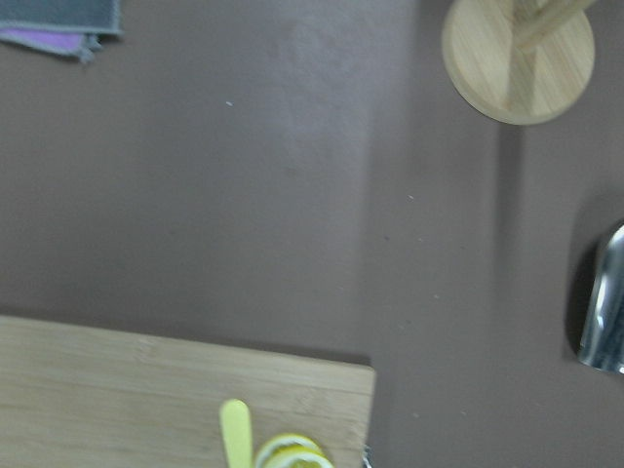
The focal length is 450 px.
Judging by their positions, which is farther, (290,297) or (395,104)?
(395,104)

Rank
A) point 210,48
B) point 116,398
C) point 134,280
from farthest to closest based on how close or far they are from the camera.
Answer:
point 210,48
point 134,280
point 116,398

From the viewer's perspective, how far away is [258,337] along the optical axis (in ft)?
1.240

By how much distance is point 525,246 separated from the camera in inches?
16.19

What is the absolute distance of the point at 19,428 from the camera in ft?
1.100

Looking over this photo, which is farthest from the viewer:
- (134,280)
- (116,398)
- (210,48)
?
(210,48)

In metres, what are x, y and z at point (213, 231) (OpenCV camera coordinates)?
(-0.085, -0.001, 0.384)

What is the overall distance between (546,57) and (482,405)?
323 millimetres

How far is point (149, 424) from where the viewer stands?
34.6cm

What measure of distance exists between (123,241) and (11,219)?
3.56 inches

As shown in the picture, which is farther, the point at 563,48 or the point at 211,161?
the point at 563,48

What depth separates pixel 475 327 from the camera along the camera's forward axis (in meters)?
0.398

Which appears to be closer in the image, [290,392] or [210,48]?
[290,392]

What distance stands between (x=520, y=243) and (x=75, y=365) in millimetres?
388

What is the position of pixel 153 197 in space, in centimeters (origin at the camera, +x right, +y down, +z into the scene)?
(-13.5, -3.0, 38.1)

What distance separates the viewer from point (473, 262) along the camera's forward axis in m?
0.405

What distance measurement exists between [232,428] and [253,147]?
0.230 metres

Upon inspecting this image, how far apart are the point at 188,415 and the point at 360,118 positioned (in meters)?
0.288

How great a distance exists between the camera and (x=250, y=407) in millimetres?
356

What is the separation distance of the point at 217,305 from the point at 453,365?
210mm

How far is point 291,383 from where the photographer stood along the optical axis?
36.1 centimetres

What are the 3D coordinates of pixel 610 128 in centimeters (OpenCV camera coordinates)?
(28.7, -10.1, 43.4)

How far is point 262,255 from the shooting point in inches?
15.19
